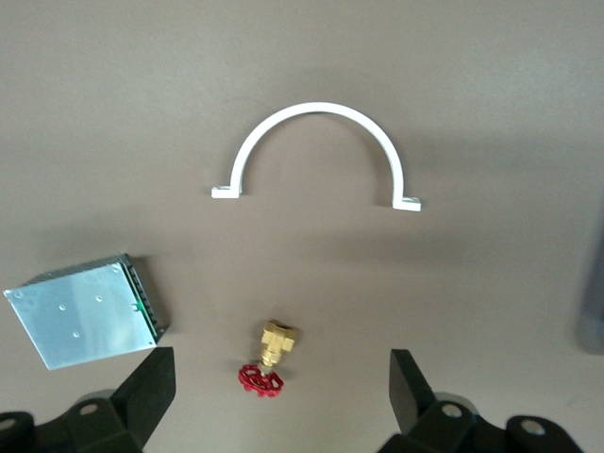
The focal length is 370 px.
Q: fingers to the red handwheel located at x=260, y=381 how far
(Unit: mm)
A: About 259 mm
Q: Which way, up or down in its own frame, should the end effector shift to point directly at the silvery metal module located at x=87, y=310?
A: Down
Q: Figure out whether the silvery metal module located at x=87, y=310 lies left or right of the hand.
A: Left
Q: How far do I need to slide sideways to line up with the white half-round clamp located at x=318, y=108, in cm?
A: 2.2 cm right
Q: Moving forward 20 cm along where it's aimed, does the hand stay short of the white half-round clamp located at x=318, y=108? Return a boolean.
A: False
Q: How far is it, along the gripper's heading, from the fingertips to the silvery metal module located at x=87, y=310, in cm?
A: About 20.5 cm
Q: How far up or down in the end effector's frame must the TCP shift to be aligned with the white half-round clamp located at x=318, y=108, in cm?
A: 15.6 cm up
